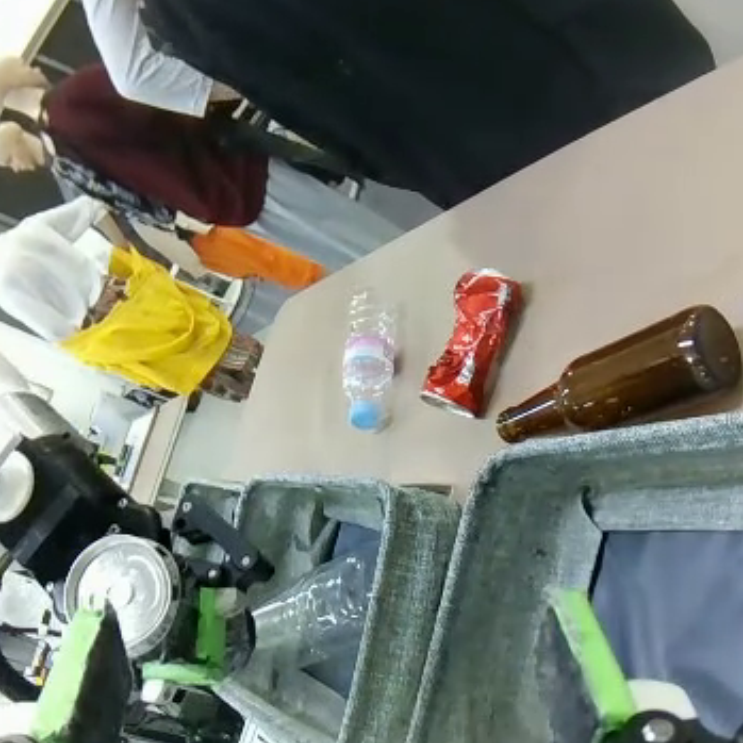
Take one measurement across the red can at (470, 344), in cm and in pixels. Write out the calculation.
Physical size ≈ 12.6 cm
Endpoints: (449, 408), (496, 271)
Size in the image = √((496 − 449)² + (408 − 271)²) = 145 px
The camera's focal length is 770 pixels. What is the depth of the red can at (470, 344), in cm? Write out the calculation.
Depth = focal length × physical size / size in the image = 770 × 12.6 / 145 = 66.9 cm
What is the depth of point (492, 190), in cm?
77.3
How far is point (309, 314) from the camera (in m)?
1.158
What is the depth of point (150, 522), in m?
0.408
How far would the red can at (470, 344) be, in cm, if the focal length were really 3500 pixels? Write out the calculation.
Depth = focal length × physical size / size in the image = 3500 × 12.6 / 145 = 304.1 cm
